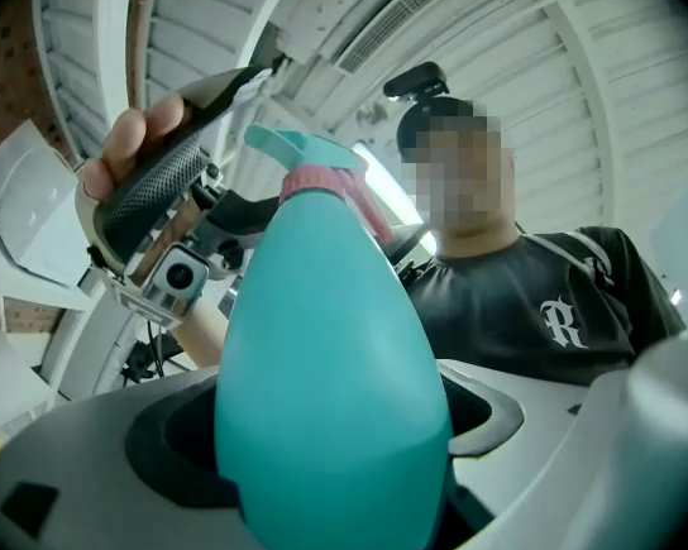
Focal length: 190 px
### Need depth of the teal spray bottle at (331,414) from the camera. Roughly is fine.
5 cm

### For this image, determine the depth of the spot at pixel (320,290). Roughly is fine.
7 cm

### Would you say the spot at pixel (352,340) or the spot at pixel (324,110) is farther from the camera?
The spot at pixel (324,110)

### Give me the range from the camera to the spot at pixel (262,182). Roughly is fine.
215 cm

